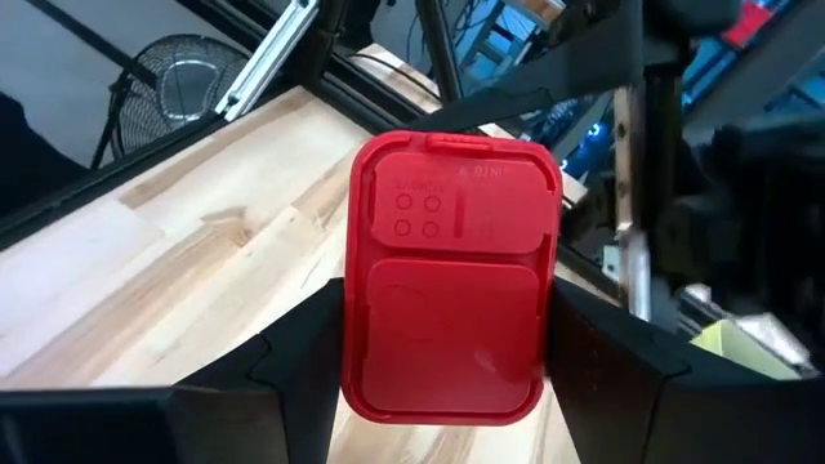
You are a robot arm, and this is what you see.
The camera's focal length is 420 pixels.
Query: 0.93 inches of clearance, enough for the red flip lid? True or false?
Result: false
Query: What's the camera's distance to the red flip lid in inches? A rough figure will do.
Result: 4 inches
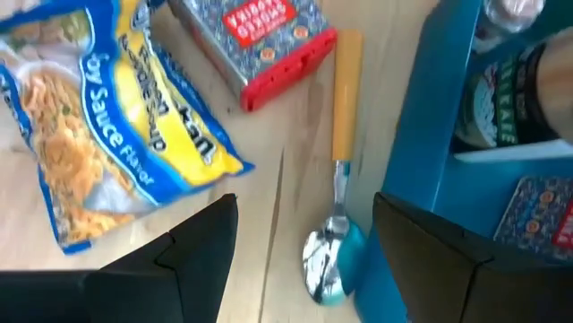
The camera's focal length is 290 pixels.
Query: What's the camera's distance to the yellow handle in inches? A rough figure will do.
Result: 8 inches
